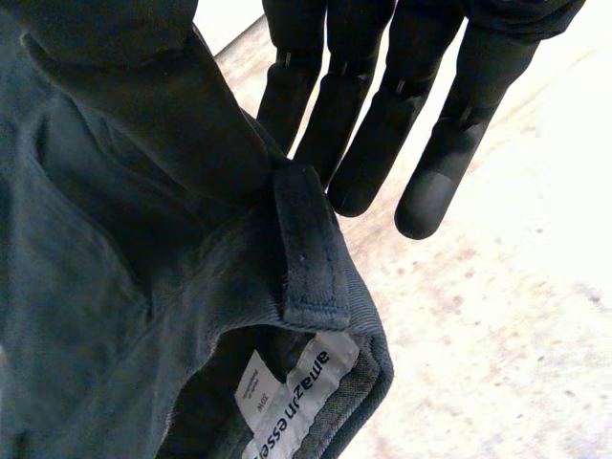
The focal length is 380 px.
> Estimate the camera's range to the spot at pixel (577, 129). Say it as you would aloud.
sixty-three centimetres
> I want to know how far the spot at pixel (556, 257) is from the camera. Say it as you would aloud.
sixty centimetres
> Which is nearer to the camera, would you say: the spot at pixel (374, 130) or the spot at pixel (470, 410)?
the spot at pixel (374, 130)
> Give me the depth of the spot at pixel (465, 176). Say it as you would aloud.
sixty-eight centimetres
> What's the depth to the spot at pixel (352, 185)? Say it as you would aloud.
thirteen centimetres
